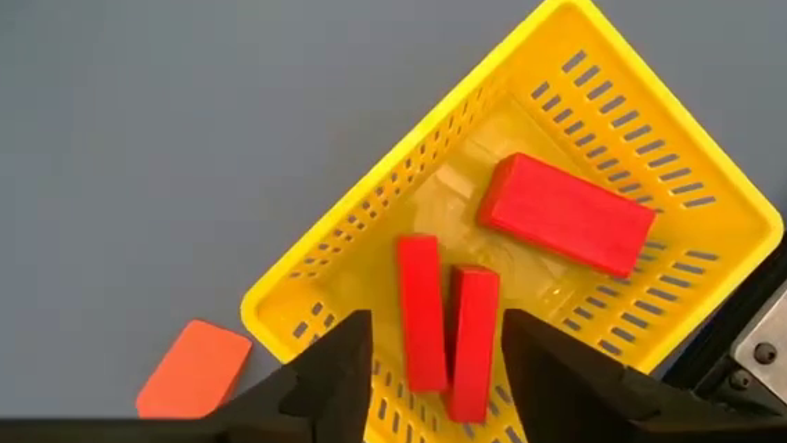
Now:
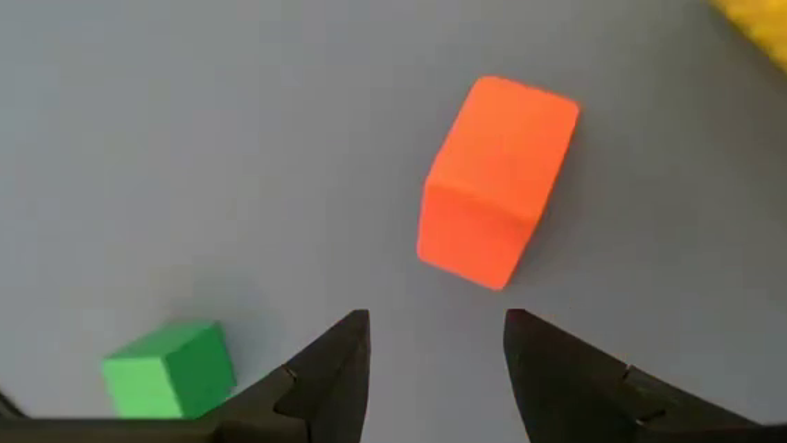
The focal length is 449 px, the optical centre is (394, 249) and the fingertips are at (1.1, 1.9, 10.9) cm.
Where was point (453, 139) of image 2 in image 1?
[162, 366]
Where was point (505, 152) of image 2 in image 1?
[196, 376]
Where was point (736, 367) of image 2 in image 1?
out of view
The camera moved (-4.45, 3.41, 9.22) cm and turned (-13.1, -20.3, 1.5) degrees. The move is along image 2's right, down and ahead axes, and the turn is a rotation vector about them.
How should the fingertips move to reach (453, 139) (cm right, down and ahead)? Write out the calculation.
Match in image 1: (162, 366)
Lens distortion: small
Without the rotation = (162, 366) rotated by (13.1, 20.3, -1.5) degrees = (344, 257)
Parallax in y = 257 - 139 = 118 px
Pixels from centre = 257 - 249 = 8 px
Depth = (focal length * move down - pixels from centre * move ahead) / parallax = (449 * 3.41 - 8 * 9.22) / 118 = (1531.09 - 73.76) / 118 = 1457.33 / 118 = 12.4 cm
Right of the camera = (x - centre x) * depth / focal length = (453 - 394) * 12.4 / 449 = 1.6 cm
Down from the camera = (y - centre y) * depth / focal length = (139 - 249) * 12.4 / 449 = -3.0 cm
From the fingertips = (right, down, depth) - fingertips = (1.6, -3.0, 12.4) - (1.1, 1.9, 10.9) = (0.5, -4.9, 1.5) cm
Between the fingers? no
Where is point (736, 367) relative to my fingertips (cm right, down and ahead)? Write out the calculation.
Match in image 1: out of view, so can't triangulate
Estimated depth: about 13.0 cm
Right of the camera = (x - centre x) * depth / focal length = (736 - 394) * 13.0 / 449 = 9.9 cm
Down from the camera = (y - centre y) * depth / focal length = (367 - 249) * 13.0 / 449 = 3.4 cm
From the fingertips = (right, down, depth) - fingertips = (9.9, 3.4, 13.0) - (1.1, 1.9, 10.9) = (8.8, 1.5, 2.1) cm
Between the fingers? no
